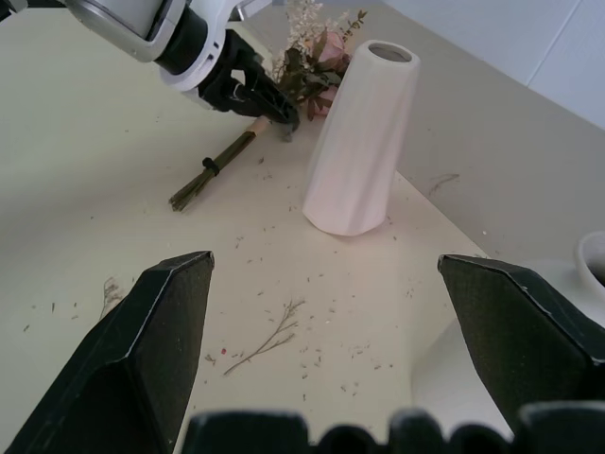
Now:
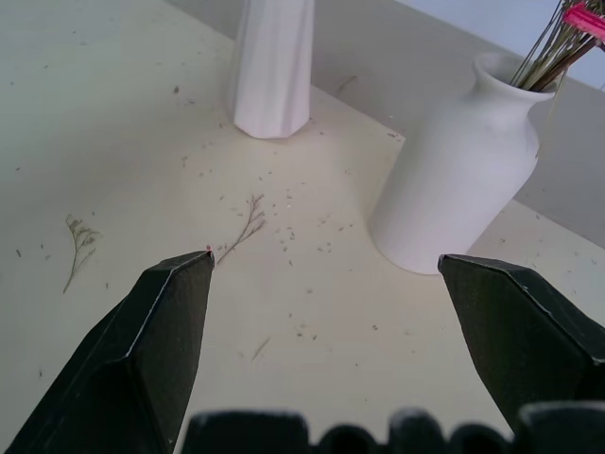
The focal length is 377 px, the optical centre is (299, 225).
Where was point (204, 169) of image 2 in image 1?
[254, 256]
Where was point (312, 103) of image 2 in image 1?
[396, 200]
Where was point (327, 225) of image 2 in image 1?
[363, 358]
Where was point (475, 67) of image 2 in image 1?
[576, 253]
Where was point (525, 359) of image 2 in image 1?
on the gripper
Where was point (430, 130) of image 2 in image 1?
hidden
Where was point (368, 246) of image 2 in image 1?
[404, 399]
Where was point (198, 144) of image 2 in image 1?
[259, 225]
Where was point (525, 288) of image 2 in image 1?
on the gripper
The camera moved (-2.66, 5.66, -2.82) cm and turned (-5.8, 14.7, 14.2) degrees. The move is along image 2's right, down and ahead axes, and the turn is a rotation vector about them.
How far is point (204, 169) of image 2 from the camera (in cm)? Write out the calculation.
Match in image 1: (254, 256)
Lens distortion: small
Without the rotation = (254, 256) rotated by (5.8, -14.7, -14.2) degrees = (157, 242)
Shift in y = 242 - 169 = 73 px
Pixels from centre = 242 - 225 = 17 px
Depth = (focal length * move down - pixels from centre * move ahead) / shift = (377 * 5.66 - 17 * (-2.82)) / 73 = (2133.82 - (-47.94)) / 73 = 2181.76 / 73 = 29.9 cm
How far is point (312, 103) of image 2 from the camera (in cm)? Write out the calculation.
Match in image 1: (396, 200)
Lens distortion: small
Without the rotation = (396, 200) rotated by (5.8, -14.7, -14.2) degrees = (285, 152)
Shift in y = 152 - 103 = 49 px
Pixels from centre = 152 - 225 = -73 px
Depth = (focal length * move down - pixels from centre * move ahead) / shift = (377 * 5.66 - (-73) * (-2.82)) / 49 = (2133.82 - 205.86) / 49 = 1927.96 / 49 = 39.3 cm
